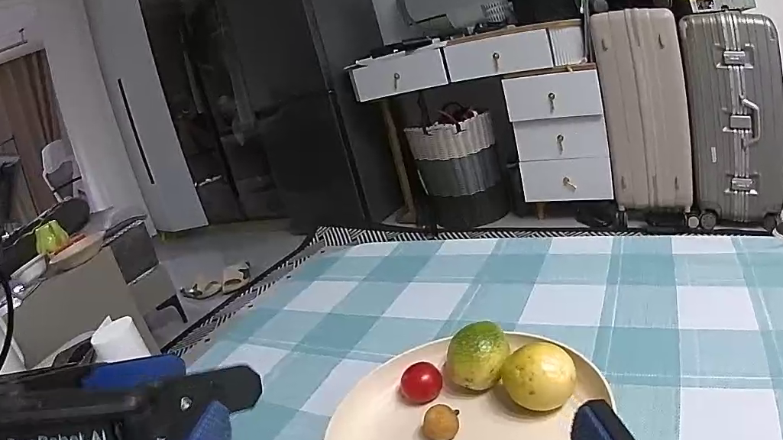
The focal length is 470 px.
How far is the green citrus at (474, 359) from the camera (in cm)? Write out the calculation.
Physical span ~ 5.4 cm
Edge pixels: (462, 388), (491, 321)
Span in pixels = sqrt((491 - 462)**2 + (388 - 321)**2) = 73 px
Distance = focal length * physical span / span in pixels = 470 * 5.4 / 73 = 34.8 cm
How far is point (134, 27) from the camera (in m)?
2.318
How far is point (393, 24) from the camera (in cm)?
205.8
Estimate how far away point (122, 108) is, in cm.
272.1
